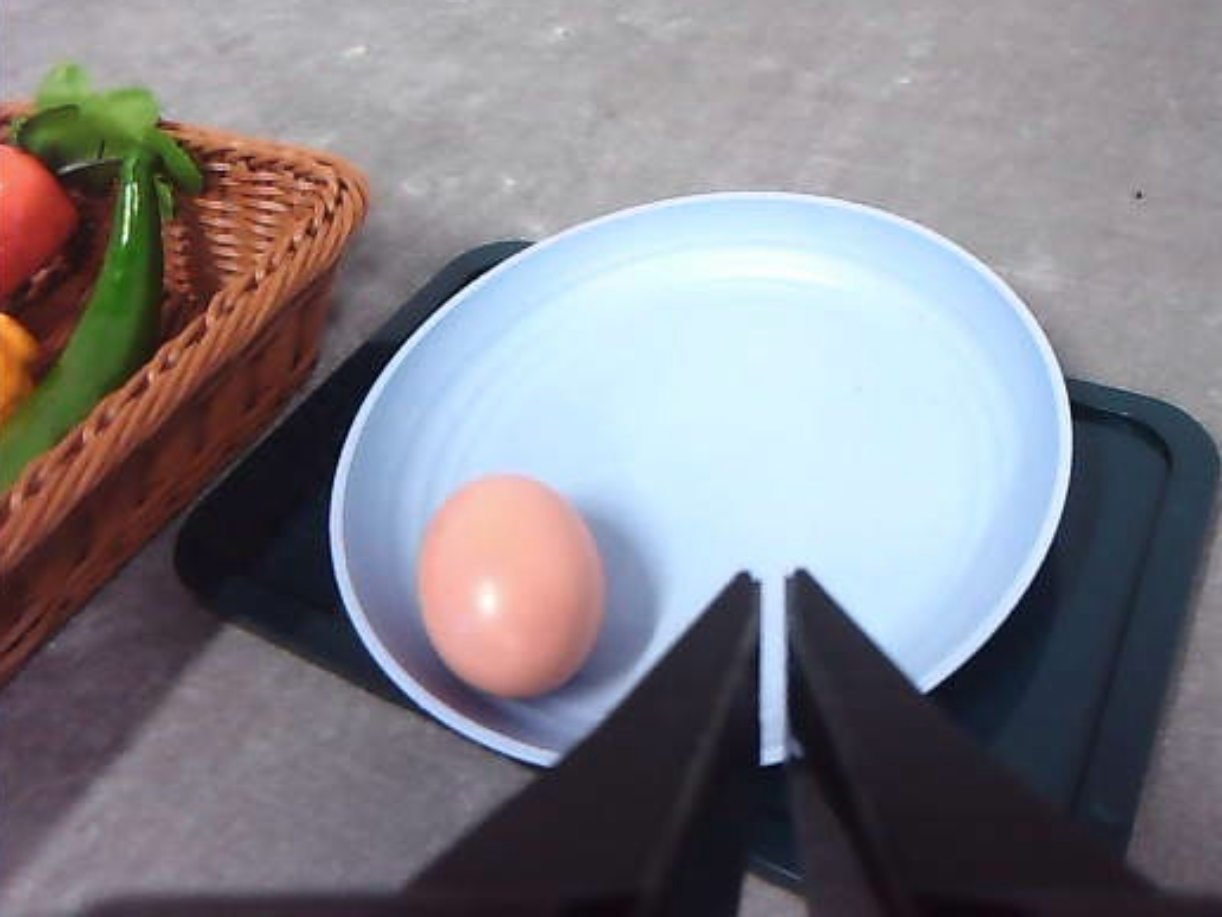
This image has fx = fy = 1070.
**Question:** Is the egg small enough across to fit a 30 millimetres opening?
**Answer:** no

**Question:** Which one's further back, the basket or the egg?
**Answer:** the basket

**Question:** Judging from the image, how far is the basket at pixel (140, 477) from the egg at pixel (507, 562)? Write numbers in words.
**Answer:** one hundred twenty-seven millimetres

